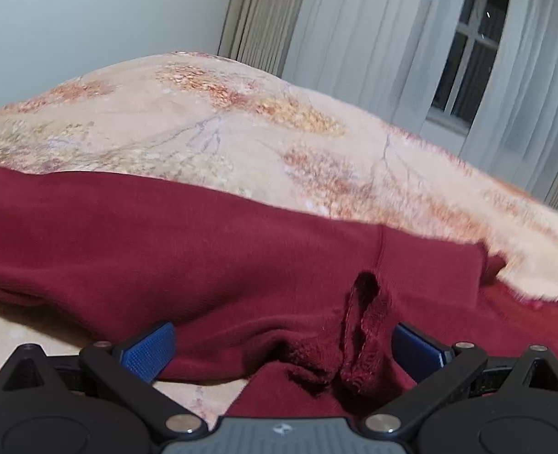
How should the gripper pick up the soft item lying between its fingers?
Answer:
Pinch a raised fold gently and lift slowly so the fabric doesn't slip or snag.
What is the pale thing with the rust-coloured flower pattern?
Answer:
It looks like a floral bed cover spread over a bed.
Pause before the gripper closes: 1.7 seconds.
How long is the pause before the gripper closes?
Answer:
1.7 seconds
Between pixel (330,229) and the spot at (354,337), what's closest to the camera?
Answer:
The spot at (354,337)
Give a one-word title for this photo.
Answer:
Laundry
